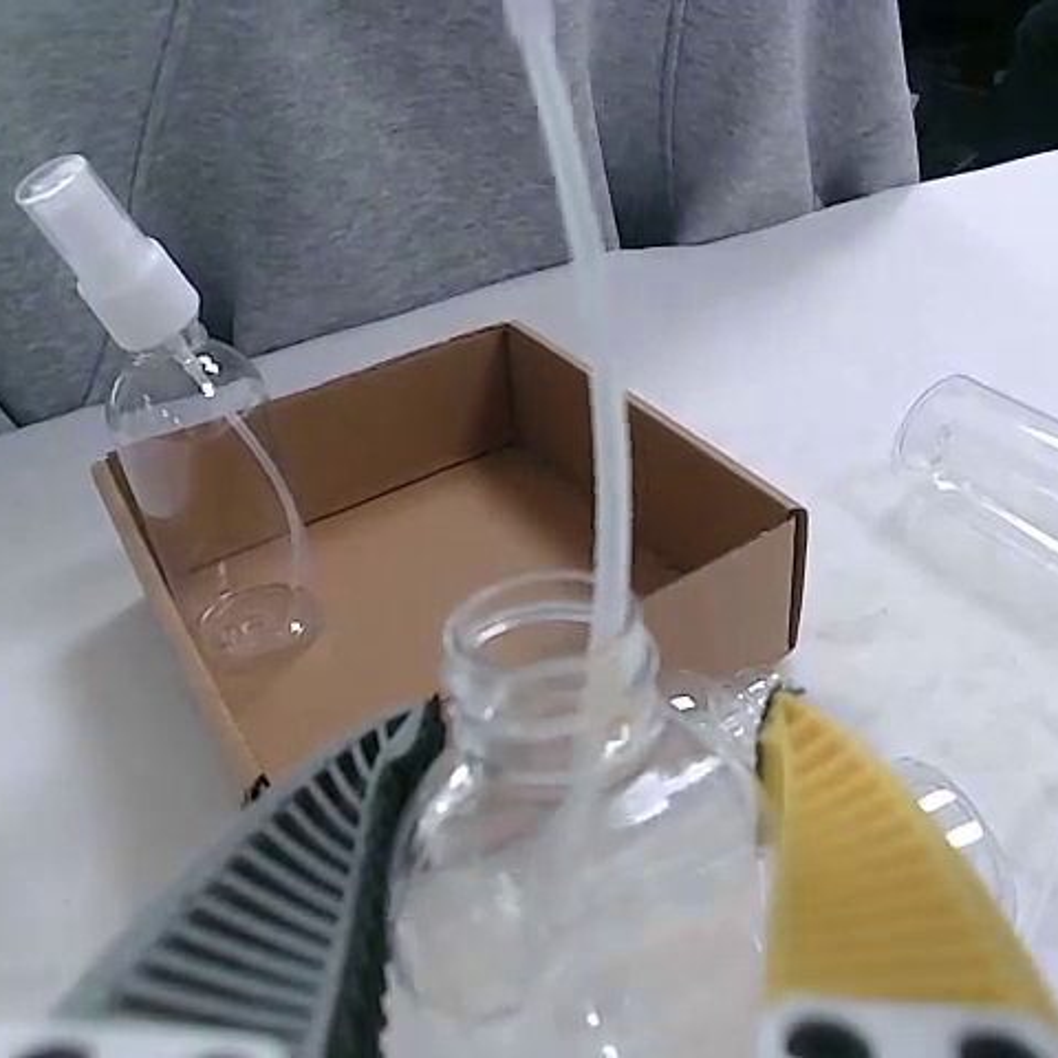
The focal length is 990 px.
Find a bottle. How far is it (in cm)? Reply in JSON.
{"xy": [188, 406], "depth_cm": 28.3}
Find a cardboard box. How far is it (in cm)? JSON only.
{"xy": [437, 468], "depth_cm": 41.6}
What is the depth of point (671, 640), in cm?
27.5
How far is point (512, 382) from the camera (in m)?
0.414
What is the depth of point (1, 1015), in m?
0.250
